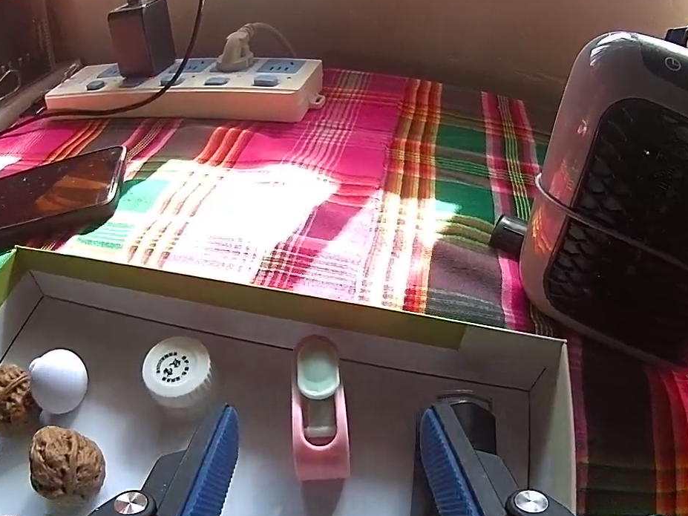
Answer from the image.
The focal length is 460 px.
Q: Which horizontal direction in the frame leads the plaid cloth at (372, 201) to the small heater?
A: right
Q: The pink clip is the destination. Which way should the small heater be pushed: left or right?
A: left
Q: Direction in the image for moving the small heater to the pink clip? Answer up or down.
A: down
